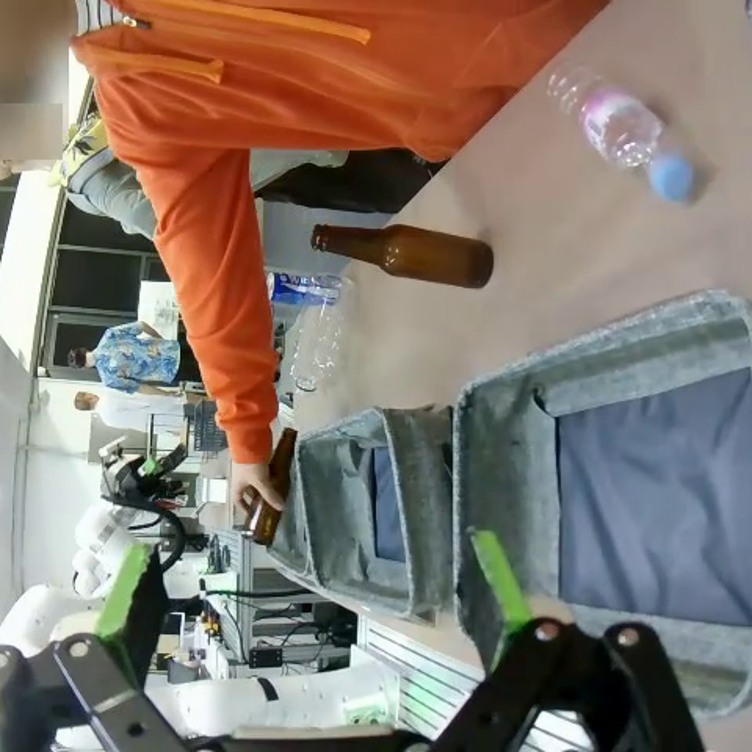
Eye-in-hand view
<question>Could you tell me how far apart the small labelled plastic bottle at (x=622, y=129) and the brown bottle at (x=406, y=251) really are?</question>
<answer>25.1 cm</answer>
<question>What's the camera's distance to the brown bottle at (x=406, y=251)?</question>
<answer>54.5 cm</answer>
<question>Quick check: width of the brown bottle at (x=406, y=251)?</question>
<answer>5.3 cm</answer>
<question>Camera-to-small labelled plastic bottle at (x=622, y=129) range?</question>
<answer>34.0 cm</answer>
